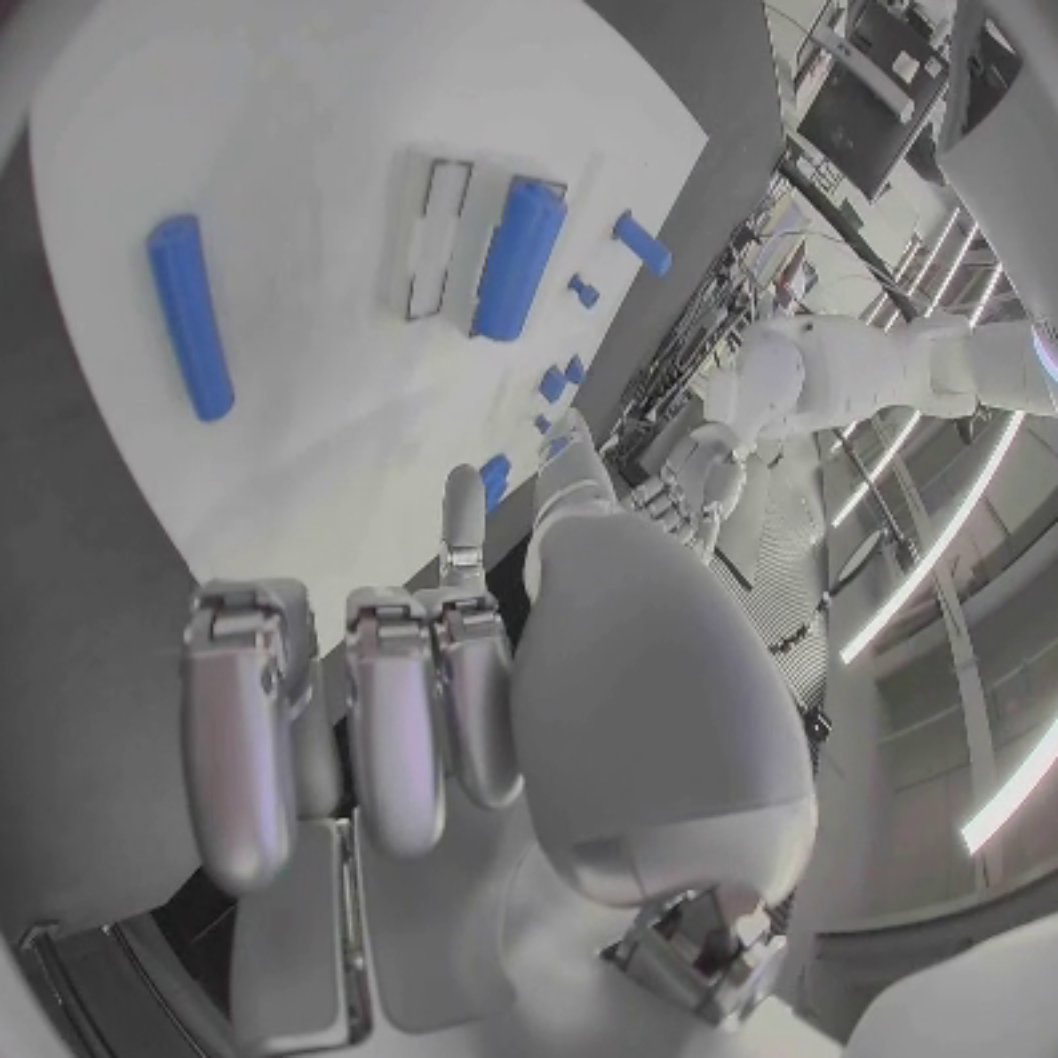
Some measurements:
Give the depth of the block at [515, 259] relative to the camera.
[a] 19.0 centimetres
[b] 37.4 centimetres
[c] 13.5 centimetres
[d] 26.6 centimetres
[c]
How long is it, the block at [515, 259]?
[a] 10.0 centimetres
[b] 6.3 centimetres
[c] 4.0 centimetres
[b]
